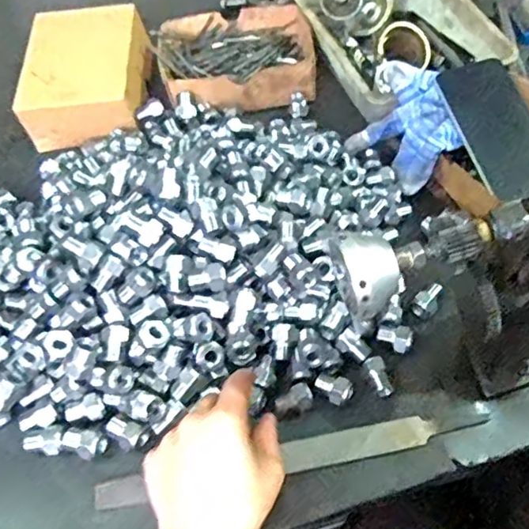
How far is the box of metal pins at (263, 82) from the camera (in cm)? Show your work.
Edges: (158, 70), (315, 51)
Physical size ~ 18.2 cm
Size in pixels = sqrt((315 - 158)**2 + (70 - 51)**2) = 158 px
Focal length ~ 600 px
Depth = focal length * physical size / size in pixels = 600 * 18.2 / 158 = 69.1 cm
